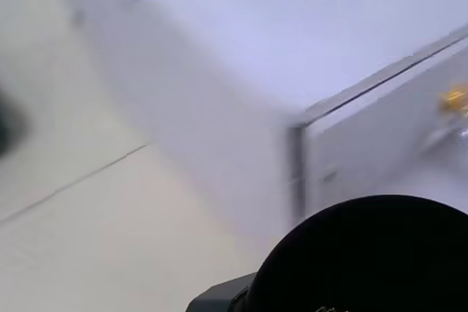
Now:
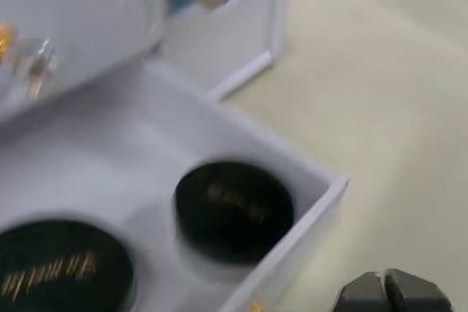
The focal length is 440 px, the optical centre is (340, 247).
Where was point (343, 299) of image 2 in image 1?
on the gripper
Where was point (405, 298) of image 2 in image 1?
on the gripper
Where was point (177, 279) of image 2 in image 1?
out of view
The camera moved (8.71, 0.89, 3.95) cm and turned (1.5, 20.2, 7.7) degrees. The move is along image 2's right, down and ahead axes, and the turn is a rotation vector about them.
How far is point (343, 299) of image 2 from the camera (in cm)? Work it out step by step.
Same point in image 1: it moves with the camera, so can't triangulate
Estimated depth ≈ 7.8 cm
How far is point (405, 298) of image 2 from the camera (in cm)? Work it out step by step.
Same point in image 1: it moves with the camera, so can't triangulate
Estimated depth ≈ 7.6 cm
